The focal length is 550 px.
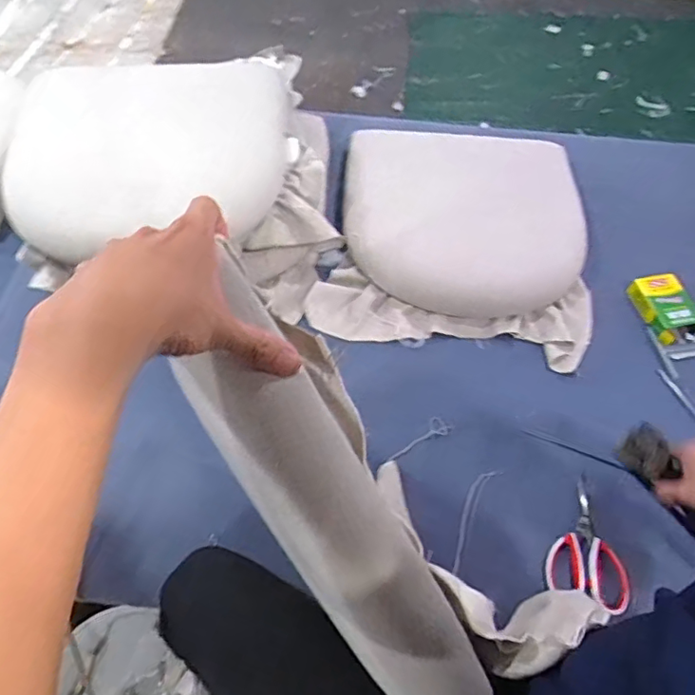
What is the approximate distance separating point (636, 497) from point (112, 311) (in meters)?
0.79

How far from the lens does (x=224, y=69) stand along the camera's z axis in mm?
1038

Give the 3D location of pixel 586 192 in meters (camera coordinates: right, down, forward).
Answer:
(0.479, -0.311, 1.111)

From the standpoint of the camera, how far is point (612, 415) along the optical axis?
85.8 centimetres

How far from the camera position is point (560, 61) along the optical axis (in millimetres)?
2504

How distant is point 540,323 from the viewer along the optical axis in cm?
93.2

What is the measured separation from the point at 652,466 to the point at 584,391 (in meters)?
0.21

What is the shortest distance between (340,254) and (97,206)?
0.41m

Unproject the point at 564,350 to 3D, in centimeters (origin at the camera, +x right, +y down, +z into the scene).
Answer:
(35.8, 0.5, 91.3)

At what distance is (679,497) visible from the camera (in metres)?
0.65

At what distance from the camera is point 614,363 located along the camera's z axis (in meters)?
0.90

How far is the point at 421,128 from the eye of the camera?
3.822 feet

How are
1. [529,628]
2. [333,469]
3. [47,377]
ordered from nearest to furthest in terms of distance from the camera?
[47,377], [333,469], [529,628]

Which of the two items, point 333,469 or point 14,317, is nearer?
point 333,469

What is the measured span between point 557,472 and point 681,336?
332 mm

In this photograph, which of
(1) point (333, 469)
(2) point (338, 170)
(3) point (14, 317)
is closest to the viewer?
(1) point (333, 469)

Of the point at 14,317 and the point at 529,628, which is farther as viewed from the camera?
the point at 14,317

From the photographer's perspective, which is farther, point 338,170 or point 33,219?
point 338,170

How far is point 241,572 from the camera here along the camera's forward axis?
0.67m

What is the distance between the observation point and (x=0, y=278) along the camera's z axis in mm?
976

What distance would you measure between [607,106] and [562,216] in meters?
1.68

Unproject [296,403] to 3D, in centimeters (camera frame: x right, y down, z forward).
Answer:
(-3.1, 3.4, 34.2)

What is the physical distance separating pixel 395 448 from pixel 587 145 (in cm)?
77.5
